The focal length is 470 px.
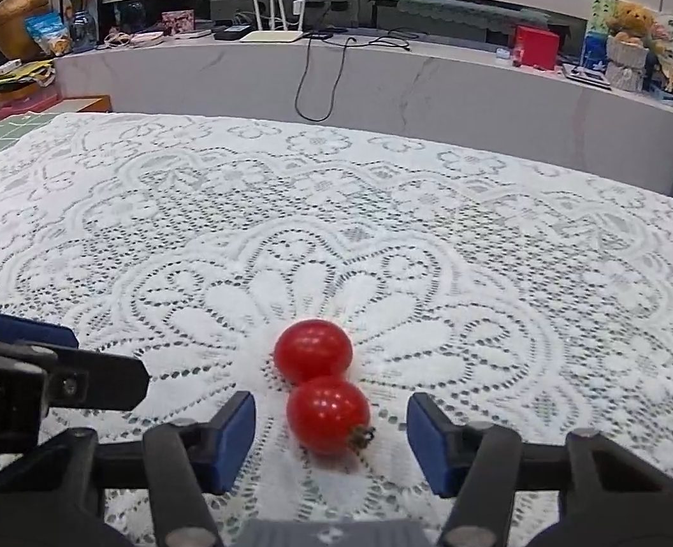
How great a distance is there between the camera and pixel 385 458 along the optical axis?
0.574 ft

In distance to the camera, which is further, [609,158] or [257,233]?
[609,158]

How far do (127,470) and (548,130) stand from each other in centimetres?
149.8

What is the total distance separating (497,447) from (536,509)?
95 millimetres

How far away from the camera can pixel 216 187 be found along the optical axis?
0.356 metres

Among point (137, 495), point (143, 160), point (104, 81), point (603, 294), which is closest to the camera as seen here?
point (137, 495)

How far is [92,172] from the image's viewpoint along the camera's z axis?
0.389 meters

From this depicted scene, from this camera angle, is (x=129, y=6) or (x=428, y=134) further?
(x=129, y=6)

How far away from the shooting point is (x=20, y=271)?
0.266 meters

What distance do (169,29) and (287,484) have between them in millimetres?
1994

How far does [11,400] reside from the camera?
0.265 ft

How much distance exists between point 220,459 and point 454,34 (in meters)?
1.723

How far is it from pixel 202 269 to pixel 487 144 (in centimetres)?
132.5

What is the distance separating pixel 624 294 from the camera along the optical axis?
0.258m

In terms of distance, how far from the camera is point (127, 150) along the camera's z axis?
1.391 ft

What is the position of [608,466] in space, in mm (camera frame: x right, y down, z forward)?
(50, 35, 71)

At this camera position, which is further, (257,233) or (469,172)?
(469,172)

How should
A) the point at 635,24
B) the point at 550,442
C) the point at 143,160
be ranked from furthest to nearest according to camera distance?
the point at 635,24 → the point at 143,160 → the point at 550,442

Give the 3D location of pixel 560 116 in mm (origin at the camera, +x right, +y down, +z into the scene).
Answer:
(679, -478, 1285)

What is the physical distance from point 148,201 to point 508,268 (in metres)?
0.258

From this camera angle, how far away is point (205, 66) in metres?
1.520

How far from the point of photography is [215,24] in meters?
1.677

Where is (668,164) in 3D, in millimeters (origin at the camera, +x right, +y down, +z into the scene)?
(1053, -354, 1225)
